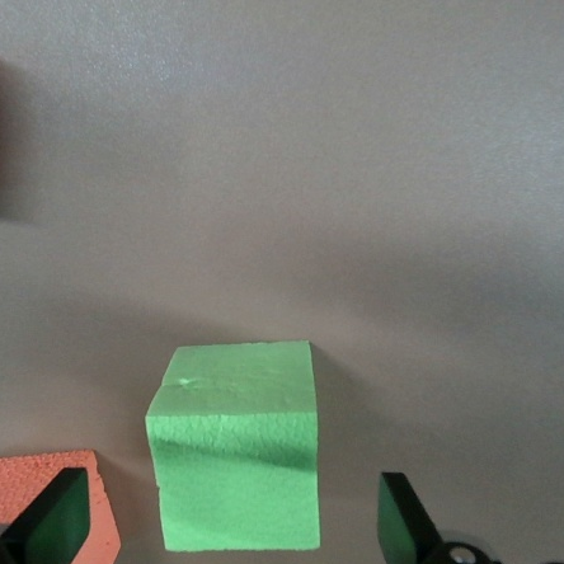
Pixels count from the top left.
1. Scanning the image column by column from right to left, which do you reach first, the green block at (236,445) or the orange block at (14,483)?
the green block
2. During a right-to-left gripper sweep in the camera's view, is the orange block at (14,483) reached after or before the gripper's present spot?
after
